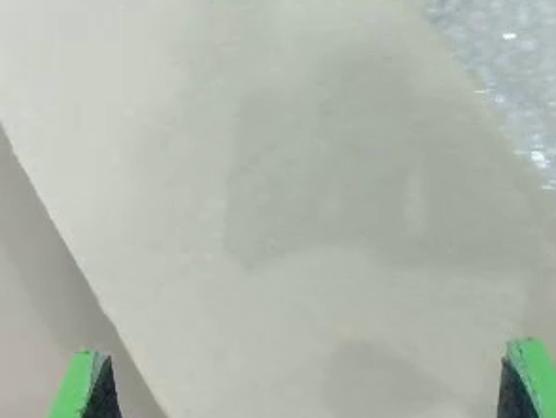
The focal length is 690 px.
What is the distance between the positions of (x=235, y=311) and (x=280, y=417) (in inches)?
1.29

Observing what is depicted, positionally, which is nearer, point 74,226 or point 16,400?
point 74,226

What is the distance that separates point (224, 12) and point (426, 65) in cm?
5.6

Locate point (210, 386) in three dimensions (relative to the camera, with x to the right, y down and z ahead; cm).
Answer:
(-2.0, 5.2, 19.6)

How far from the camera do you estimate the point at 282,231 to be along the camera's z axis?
0.179m

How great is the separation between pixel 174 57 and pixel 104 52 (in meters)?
0.025

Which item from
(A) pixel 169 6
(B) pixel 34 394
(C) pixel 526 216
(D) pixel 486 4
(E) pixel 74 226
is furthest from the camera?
(B) pixel 34 394

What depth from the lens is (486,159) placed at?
0.154 m

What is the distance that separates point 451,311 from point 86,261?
11.2 cm

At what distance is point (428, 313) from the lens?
0.166m

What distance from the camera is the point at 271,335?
186mm

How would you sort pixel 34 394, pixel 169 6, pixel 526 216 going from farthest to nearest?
pixel 34 394, pixel 169 6, pixel 526 216

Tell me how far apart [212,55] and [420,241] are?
0.073m

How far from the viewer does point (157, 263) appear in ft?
0.648

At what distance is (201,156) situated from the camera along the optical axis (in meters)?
0.186

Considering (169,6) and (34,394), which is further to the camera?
(34,394)

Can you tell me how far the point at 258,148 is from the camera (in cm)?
17.9

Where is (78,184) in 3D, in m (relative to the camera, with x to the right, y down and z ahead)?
(-0.062, -0.007, 0.206)

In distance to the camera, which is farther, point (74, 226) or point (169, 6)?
point (74, 226)

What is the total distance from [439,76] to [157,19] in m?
0.081

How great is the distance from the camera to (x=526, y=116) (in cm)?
23.2

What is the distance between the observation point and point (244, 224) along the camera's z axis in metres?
0.184

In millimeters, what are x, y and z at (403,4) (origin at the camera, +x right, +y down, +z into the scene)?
(30, -48, 156)
